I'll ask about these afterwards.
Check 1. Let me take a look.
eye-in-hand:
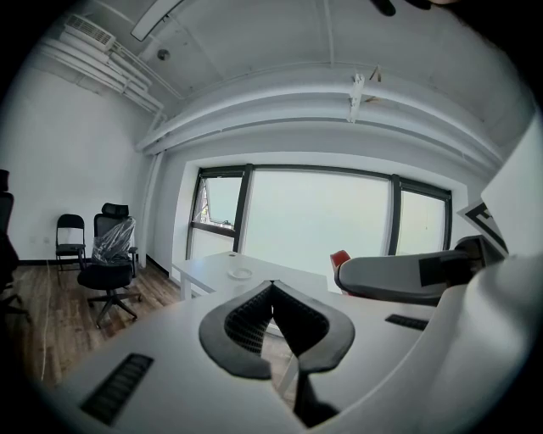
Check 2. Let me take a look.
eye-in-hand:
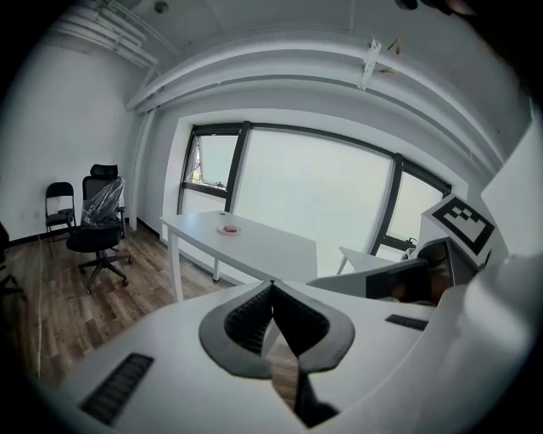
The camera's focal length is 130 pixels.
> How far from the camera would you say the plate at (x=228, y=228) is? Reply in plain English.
The z-distance from the camera to the plate at (x=228, y=228) is 73.2 centimeters.
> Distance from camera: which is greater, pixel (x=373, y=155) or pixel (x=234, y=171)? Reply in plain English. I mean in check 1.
When pixel (x=373, y=155) and pixel (x=234, y=171) are compared by camera distance, the farther is pixel (x=234, y=171).
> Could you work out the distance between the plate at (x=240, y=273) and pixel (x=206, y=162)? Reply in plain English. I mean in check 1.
A straight line from the plate at (x=240, y=273) to pixel (x=206, y=162) would be 155.2 centimeters long.
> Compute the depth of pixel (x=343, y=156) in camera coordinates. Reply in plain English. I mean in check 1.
The distance between the lens and pixel (x=343, y=156) is 99.7 centimeters.
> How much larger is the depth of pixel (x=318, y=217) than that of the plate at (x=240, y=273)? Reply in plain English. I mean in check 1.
Depth-wise, pixel (x=318, y=217) exceeds the plate at (x=240, y=273) by 56.5 centimeters.
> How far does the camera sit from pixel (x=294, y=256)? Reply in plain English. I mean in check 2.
The camera sees pixel (x=294, y=256) at a depth of 61.4 centimeters.
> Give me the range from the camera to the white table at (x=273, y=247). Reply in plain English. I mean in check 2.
The white table at (x=273, y=247) appears at a camera distance of 66.8 centimeters.
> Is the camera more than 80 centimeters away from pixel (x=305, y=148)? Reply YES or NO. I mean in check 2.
YES.
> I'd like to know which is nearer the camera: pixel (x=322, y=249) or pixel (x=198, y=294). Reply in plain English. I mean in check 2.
From the camera's viewpoint, the closer of pixel (x=322, y=249) and pixel (x=198, y=294) is pixel (x=198, y=294).
